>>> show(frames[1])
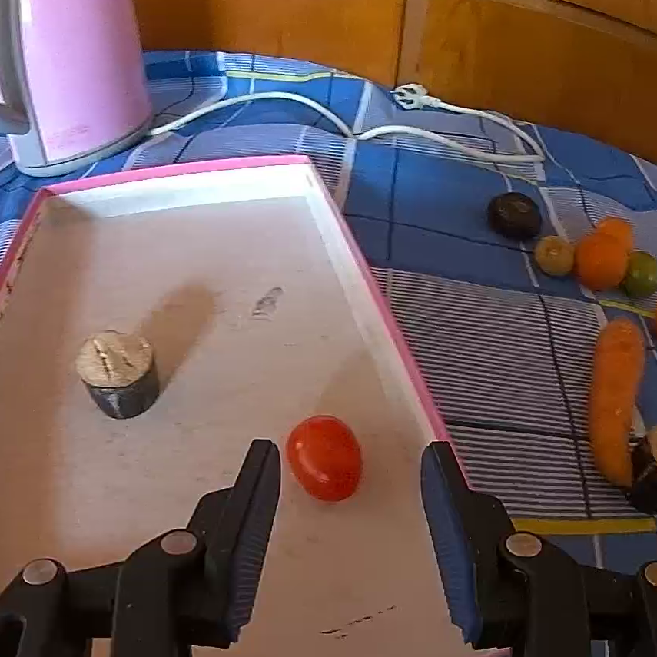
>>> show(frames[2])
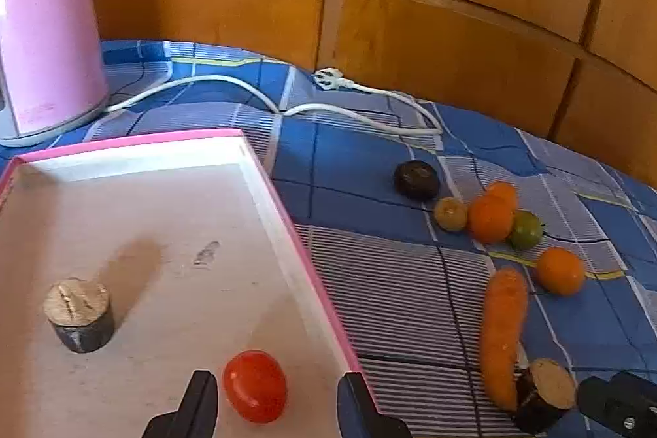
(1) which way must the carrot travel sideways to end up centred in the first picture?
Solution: Left.
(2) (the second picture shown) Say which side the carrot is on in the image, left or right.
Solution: Right.
